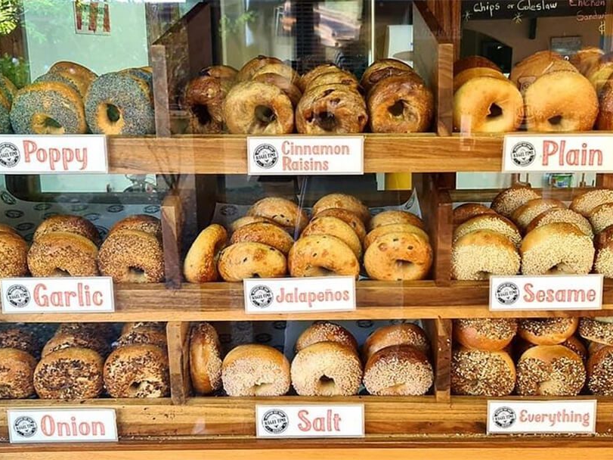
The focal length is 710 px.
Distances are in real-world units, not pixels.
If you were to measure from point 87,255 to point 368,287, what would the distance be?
534 mm

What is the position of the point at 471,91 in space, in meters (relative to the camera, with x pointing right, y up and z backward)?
(0.29, 0.24, -1.23)

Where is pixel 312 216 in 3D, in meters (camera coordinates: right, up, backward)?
(0.01, 0.03, -1.44)

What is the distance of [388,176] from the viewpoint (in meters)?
1.53

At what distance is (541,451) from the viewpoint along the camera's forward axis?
1.31 m

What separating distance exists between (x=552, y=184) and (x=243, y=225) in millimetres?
651

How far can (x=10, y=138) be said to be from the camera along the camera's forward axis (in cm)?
121

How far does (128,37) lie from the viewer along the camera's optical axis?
1420mm

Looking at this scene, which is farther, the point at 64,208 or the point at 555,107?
the point at 64,208

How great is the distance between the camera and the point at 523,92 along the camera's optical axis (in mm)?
1275

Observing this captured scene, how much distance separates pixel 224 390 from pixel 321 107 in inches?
23.2

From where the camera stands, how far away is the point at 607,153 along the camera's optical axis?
1189mm

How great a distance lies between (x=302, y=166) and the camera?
3.92 ft

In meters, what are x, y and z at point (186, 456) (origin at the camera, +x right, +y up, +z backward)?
(-0.23, -0.43, -1.33)

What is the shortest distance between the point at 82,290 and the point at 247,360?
338 mm

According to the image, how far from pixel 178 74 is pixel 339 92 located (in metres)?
0.30

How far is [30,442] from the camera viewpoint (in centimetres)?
135

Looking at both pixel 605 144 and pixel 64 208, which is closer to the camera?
pixel 605 144

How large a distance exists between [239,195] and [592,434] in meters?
0.84

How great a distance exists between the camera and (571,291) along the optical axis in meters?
1.27
